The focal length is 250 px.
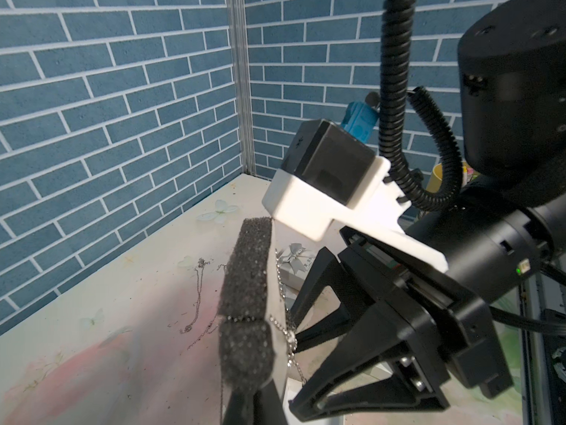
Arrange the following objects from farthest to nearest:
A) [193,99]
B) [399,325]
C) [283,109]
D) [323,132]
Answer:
1. [283,109]
2. [193,99]
3. [399,325]
4. [323,132]

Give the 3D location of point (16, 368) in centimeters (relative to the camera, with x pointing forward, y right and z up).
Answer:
(32.6, -41.3, -22.5)

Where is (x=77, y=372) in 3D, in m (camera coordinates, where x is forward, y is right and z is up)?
(0.328, -0.309, -0.225)

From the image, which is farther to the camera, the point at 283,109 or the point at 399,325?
the point at 283,109

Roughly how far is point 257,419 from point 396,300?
10.0 cm

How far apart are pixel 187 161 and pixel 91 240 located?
0.29 meters

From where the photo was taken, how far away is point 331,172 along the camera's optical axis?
10.9 cm

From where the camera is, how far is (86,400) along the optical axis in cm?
30.1

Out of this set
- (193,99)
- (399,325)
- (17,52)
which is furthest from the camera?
(193,99)

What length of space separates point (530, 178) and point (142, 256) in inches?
23.17

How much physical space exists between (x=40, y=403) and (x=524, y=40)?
0.56 m

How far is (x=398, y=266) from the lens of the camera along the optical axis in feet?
0.50

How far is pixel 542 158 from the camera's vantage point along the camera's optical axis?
133 mm

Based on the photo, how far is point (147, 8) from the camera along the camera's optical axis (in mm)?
484

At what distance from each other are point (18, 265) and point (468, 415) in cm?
71.6

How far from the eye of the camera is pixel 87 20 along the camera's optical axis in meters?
0.40

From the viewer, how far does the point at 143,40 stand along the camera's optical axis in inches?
19.26

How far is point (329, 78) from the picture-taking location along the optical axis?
0.64m

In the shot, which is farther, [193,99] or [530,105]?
[193,99]

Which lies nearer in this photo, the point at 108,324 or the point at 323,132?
the point at 323,132

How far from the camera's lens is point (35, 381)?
1.033ft

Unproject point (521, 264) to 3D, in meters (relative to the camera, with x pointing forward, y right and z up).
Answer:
(0.142, 0.120, -0.025)

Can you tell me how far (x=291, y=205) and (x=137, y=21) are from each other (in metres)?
0.58
